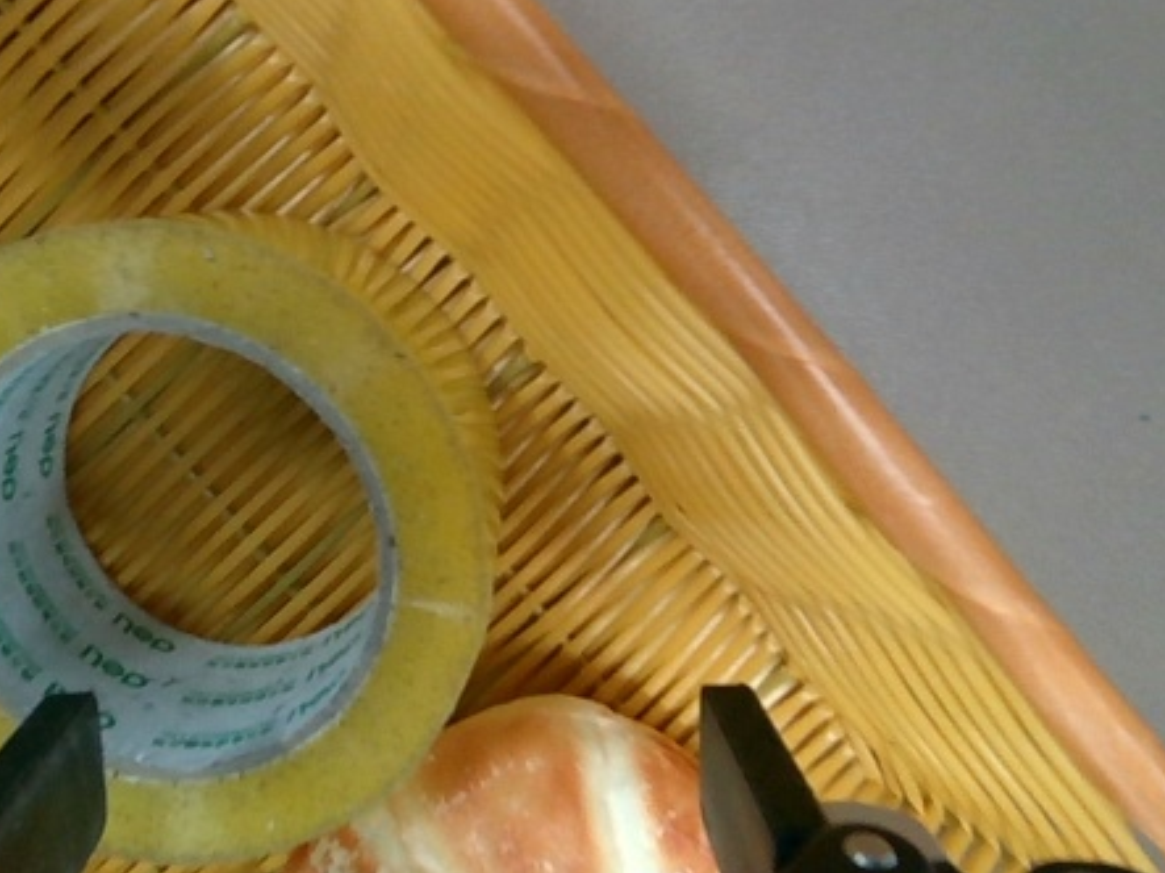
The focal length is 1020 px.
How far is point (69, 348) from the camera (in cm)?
17.2
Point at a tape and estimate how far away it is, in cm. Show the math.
Pixel: (240, 748)
Endpoints: (165, 222), (165, 861)
Span in the image = 861 − 222 = 639 px
Real span ≈ 11.0 cm
Depth = focal length × real span ÷ span in the image = 1020 × 11.0 ÷ 639 = 17.6 cm
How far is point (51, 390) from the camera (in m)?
0.191
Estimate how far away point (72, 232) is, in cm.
15.9
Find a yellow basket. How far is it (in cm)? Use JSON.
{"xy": [222, 11], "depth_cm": 19.8}
